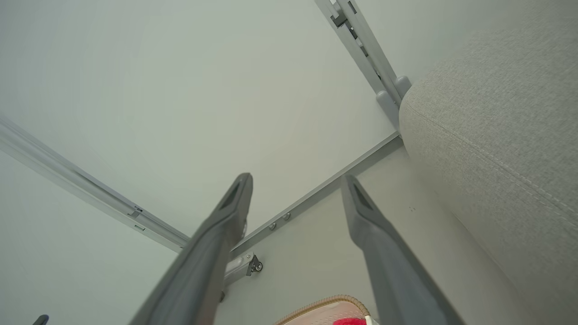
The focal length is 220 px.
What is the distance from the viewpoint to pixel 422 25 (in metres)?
0.572

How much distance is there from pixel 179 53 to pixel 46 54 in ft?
1.200

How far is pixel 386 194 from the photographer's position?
680 mm

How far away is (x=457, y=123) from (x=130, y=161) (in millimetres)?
888

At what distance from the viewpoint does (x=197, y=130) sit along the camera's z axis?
0.702 meters

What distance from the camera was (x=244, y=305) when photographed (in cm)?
78.6

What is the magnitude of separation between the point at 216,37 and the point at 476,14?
68.8cm

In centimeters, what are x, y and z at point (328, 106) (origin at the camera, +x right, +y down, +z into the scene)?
(11.9, -17.0, 68.1)

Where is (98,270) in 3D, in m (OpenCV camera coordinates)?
(-0.537, 0.303, 0.597)

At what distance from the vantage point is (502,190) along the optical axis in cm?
20.9

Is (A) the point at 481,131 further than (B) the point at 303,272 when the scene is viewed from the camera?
No

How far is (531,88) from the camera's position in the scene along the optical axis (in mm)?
211

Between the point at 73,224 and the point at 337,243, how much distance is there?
780mm

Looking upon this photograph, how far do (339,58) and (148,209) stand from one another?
0.864 meters

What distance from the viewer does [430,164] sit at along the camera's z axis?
335 millimetres

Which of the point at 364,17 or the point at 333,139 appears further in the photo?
the point at 333,139

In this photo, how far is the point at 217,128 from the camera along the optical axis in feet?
2.302

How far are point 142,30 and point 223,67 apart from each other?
8.57 inches

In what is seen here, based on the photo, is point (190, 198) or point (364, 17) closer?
point (364, 17)

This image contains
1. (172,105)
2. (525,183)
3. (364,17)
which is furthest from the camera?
(172,105)

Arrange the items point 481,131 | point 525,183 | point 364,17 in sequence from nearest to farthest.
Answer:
point 525,183 → point 481,131 → point 364,17

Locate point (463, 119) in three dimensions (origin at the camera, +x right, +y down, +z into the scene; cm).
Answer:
(21.2, -5.2, 26.6)

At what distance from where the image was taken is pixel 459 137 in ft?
0.867
